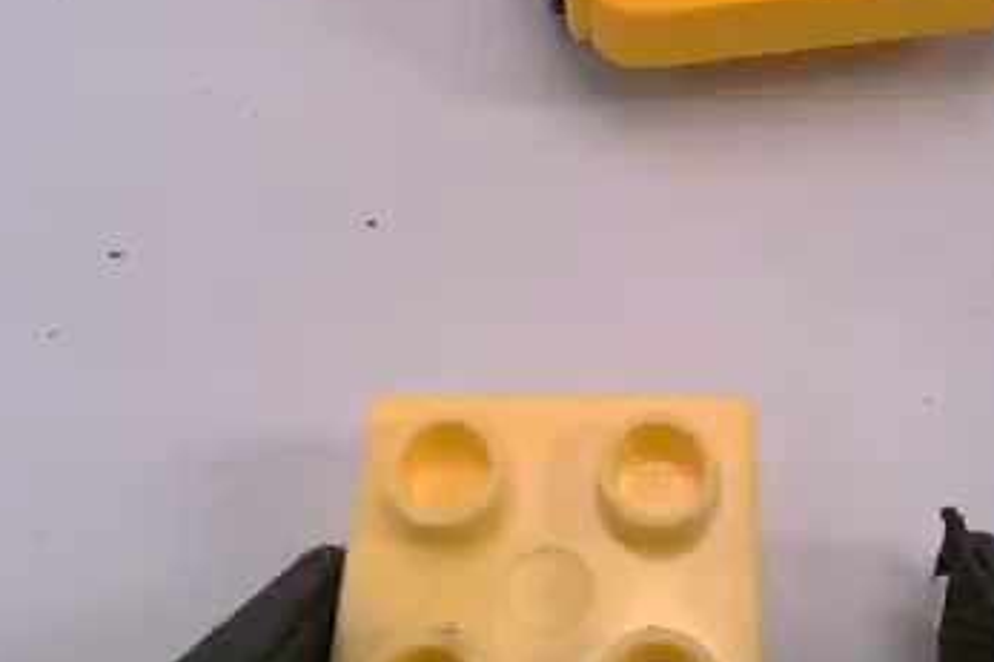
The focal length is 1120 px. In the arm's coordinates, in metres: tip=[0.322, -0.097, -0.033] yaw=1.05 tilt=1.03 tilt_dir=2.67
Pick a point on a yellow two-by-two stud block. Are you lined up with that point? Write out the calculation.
Yellow two-by-two stud block: pixel (551, 631)
Spot straight below the gripper: (654, 603)
Offset right in the picture ≈ -0.006 m
Offset up in the picture ≈ -0.005 m
Picture right, in the arm's axes = (cos(yaw), sin(yaw)) = (cos(1.05), sin(1.05)) = (0.498, 0.867)
Picture up, in the arm's axes = (-sin(yaw), cos(yaw)) = (-0.867, 0.498)
Move = offset right × picture right + offset up × picture up = -0.006 × (0.498, 0.867) + (-0.005) × (-0.867, 0.498) = (0.001, -0.008) m
Goal = tip + move = (0.322, -0.097) + (0.001, -0.008) = (0.323, -0.105) m
Distance to move = √(0.001² + (-0.008)²) = 0.008 m
Lined up (within 0.02 m)? 0.008 < 0.02, so yes
